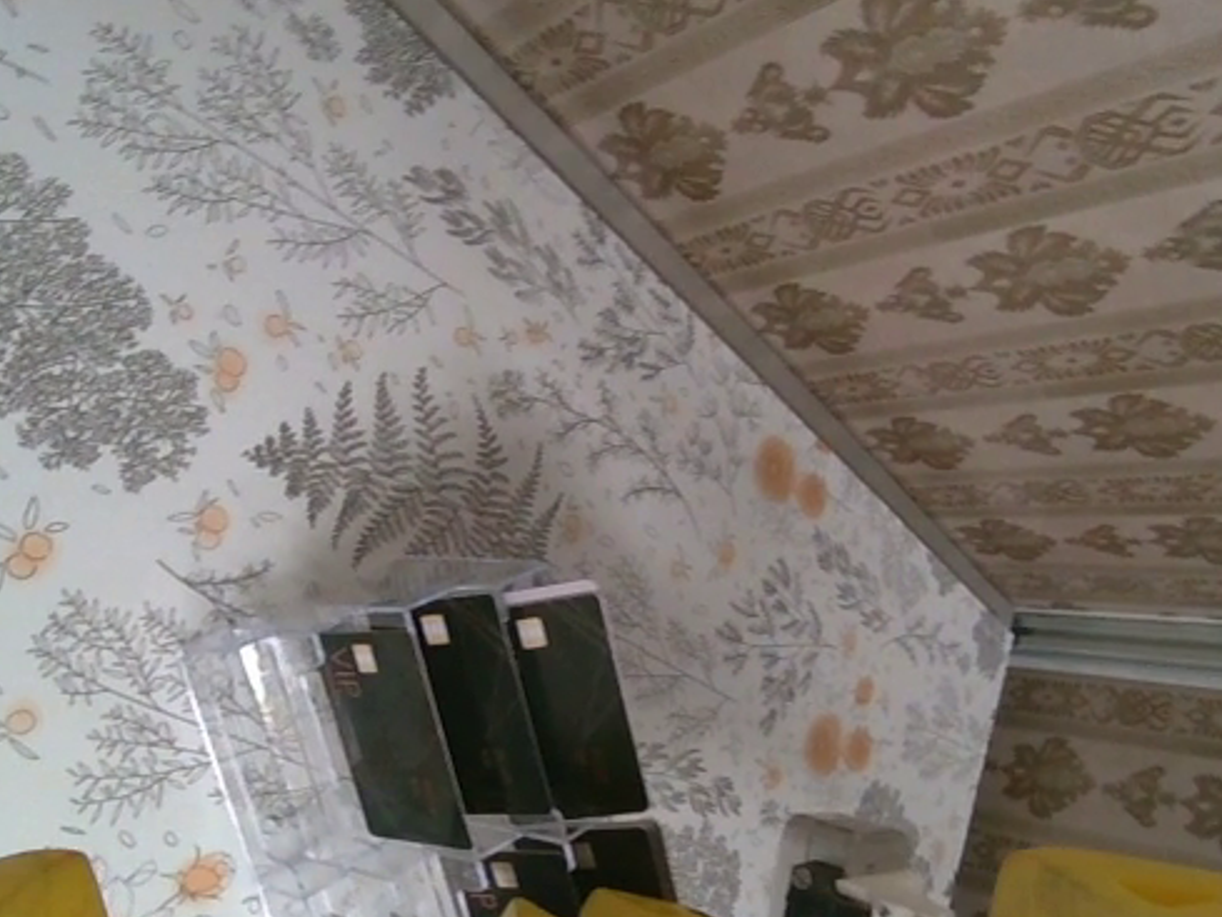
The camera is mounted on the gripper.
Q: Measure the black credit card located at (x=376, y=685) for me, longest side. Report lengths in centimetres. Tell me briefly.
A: close to 8.5cm
